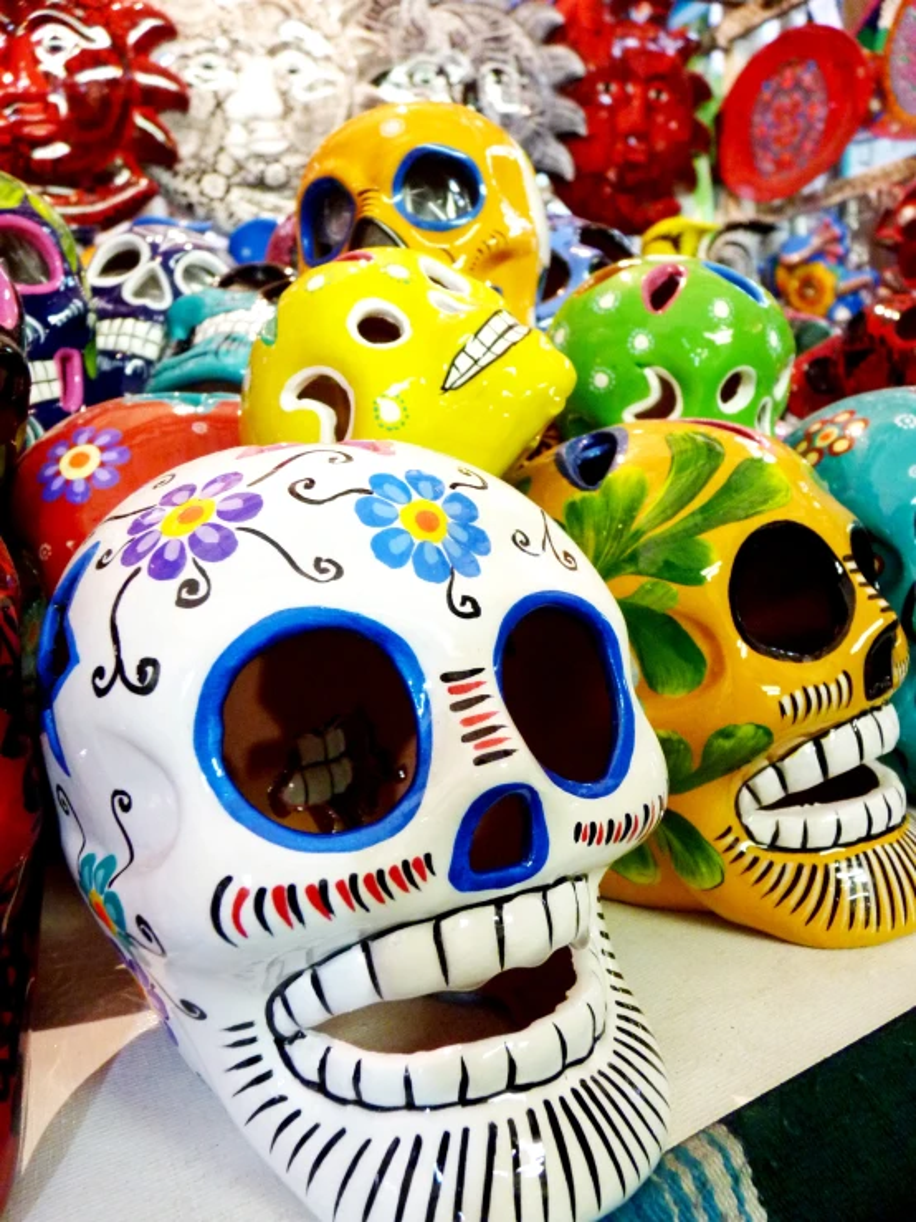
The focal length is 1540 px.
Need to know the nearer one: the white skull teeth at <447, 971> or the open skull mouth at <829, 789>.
the white skull teeth

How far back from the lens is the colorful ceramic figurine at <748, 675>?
40.8 cm

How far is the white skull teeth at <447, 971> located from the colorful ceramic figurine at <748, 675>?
12.8 cm

